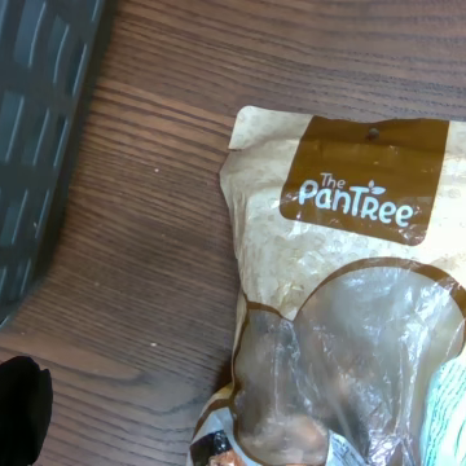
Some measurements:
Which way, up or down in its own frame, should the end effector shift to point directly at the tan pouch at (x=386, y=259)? down
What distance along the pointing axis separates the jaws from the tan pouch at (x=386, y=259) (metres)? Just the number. 0.099
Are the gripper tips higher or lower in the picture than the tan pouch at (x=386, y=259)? Lower.
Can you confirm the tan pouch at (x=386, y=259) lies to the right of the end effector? Yes.
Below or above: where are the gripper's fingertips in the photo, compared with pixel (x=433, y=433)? Above.
